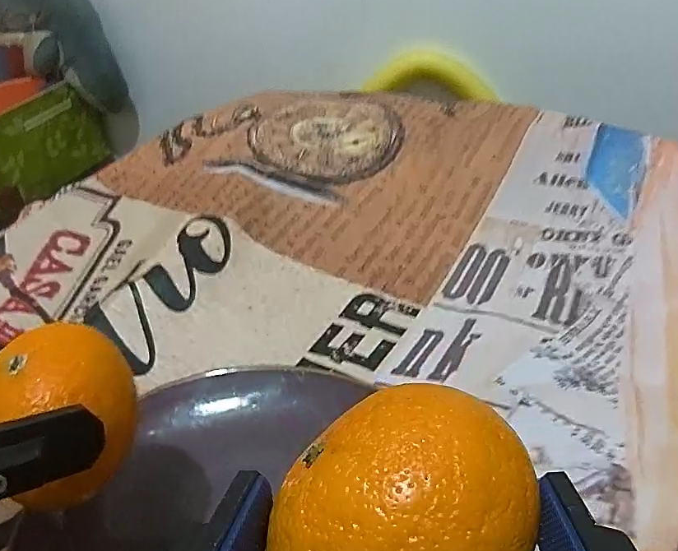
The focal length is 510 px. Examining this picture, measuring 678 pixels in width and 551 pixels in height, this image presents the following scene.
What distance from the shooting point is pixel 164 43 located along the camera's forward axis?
49.50 inches

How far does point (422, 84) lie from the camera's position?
109.3 centimetres

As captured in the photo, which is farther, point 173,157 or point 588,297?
point 173,157

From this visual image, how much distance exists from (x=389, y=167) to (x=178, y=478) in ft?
0.944

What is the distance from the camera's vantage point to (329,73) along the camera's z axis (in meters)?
1.181

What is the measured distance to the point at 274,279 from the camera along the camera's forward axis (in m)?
0.318

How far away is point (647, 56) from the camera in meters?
0.890

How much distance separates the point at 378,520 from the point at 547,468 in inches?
5.07

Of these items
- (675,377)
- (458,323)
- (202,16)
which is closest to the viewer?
(675,377)

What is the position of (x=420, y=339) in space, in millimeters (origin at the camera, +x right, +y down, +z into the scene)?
(44, 34, 269)

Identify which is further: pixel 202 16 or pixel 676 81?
pixel 202 16

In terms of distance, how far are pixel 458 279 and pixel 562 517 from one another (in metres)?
0.232

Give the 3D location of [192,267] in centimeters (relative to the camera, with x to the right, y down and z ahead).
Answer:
(-9.3, -0.7, 31.3)

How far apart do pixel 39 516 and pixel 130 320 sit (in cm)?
13.4

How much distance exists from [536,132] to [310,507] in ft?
1.349

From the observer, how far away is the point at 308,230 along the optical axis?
0.351 metres

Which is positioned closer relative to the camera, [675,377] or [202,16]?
[675,377]

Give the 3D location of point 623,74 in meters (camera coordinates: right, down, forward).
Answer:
(0.599, -0.470, 0.936)

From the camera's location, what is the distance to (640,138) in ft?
1.219

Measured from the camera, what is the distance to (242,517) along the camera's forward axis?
0.302ft

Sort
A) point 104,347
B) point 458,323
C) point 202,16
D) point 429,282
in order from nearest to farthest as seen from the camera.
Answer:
point 104,347
point 458,323
point 429,282
point 202,16

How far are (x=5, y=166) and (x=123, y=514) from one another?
1.302m

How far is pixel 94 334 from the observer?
0.151m
